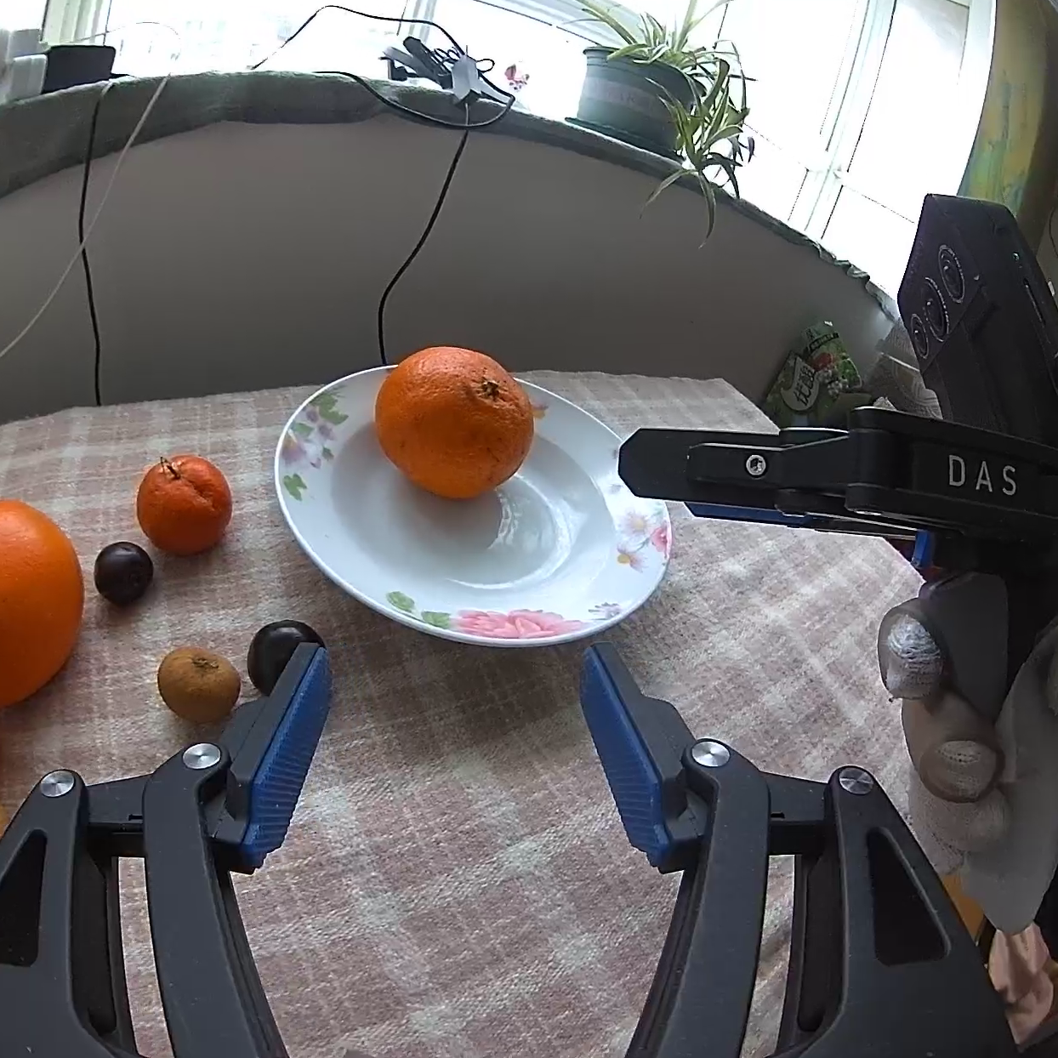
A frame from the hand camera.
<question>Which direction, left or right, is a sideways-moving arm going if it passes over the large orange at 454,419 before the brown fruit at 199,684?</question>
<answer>left</answer>
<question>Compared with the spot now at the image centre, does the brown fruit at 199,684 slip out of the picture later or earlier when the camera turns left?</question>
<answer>later</answer>
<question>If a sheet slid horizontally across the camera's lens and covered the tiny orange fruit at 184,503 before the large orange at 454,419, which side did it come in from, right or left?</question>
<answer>left</answer>
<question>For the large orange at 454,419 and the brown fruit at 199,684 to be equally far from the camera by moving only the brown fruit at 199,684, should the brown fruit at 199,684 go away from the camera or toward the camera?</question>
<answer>away from the camera</answer>
